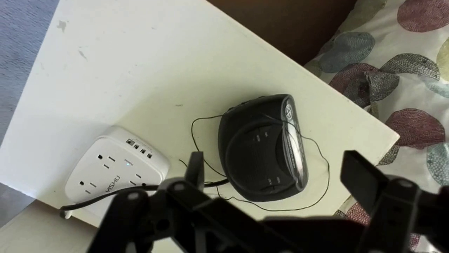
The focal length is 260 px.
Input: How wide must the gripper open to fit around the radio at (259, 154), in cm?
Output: 10.6 cm.
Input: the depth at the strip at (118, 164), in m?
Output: 0.315 m.
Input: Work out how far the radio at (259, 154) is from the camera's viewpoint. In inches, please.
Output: 11.9 in.
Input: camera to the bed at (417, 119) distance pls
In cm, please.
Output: 54.6 cm.
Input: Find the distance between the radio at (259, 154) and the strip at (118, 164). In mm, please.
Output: 173 mm.
